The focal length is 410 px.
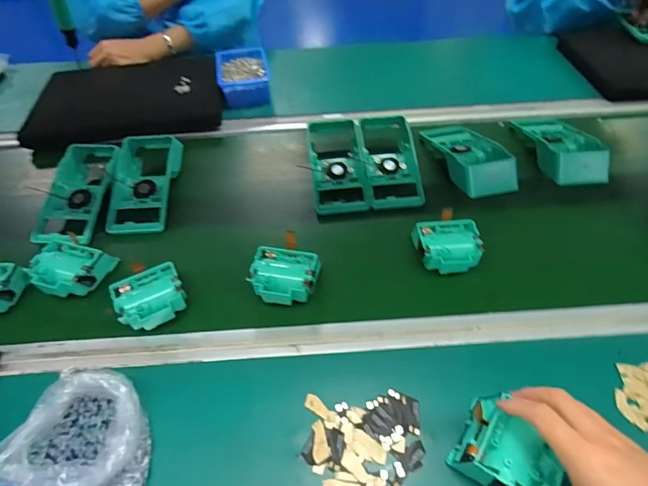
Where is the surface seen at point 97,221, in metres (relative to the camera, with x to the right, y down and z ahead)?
(-0.325, -0.030, 0.591)

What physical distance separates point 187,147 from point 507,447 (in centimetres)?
63.4

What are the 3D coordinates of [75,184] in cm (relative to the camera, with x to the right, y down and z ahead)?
(-38.8, -9.2, 64.5)

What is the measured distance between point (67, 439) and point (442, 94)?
1.171 metres

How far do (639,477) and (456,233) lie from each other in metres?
0.297

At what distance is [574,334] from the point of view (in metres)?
0.457

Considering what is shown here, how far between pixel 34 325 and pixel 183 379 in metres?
0.245

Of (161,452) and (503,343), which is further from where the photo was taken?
(503,343)

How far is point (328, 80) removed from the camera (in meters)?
1.330

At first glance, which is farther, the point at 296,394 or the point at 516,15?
the point at 516,15

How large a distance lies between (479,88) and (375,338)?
2.956 feet

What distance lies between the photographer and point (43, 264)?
0.514 meters

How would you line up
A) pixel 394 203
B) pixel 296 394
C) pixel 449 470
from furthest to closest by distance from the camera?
1. pixel 394 203
2. pixel 296 394
3. pixel 449 470

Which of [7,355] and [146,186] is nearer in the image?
[7,355]

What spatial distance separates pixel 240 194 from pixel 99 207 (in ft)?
0.683

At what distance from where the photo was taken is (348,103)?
134.4 cm

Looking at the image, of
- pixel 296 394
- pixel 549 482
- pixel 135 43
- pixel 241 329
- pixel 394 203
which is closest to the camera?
pixel 549 482

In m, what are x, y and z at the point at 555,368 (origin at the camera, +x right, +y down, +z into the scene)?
(0.242, 0.131, 0.432)

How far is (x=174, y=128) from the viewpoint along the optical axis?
30.10 inches

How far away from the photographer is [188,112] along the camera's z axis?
783 mm

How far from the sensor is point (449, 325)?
0.477 metres

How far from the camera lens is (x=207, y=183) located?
680mm

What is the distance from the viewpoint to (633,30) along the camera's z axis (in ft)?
2.861
